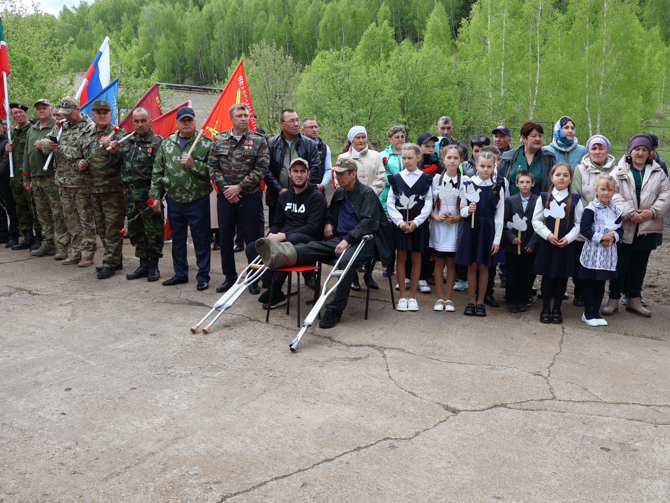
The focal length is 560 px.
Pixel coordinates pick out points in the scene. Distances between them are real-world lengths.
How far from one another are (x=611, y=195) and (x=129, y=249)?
23.8 feet

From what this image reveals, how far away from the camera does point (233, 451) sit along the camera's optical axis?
3.17 m

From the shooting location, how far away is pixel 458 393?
3963 mm

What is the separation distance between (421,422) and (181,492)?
1511 millimetres

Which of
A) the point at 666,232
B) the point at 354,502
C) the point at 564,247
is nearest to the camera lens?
the point at 354,502

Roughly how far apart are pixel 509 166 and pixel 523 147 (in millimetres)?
265

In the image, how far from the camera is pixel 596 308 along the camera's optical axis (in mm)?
5668

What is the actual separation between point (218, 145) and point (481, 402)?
13.9 feet

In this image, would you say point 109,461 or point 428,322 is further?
point 428,322

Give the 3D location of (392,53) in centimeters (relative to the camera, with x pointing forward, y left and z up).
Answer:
(3375, -345, 1185)

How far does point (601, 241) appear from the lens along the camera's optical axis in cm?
546

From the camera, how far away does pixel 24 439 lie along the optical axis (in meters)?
3.34

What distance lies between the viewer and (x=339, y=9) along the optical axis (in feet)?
242

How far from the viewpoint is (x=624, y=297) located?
6484 millimetres

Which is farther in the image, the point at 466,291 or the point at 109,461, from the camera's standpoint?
the point at 466,291

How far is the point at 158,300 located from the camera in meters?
6.43

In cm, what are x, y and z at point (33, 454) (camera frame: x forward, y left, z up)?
(316, 169, -114)

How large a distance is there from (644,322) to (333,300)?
3.18 meters

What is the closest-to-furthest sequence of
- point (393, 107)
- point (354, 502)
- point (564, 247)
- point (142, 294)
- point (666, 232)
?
point (354, 502)
point (564, 247)
point (142, 294)
point (666, 232)
point (393, 107)

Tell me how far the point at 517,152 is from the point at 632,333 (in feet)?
7.75

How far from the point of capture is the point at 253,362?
4.56m

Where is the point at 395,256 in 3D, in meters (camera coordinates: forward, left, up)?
(6.82, -0.74, -0.06)

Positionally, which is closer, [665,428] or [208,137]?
[665,428]
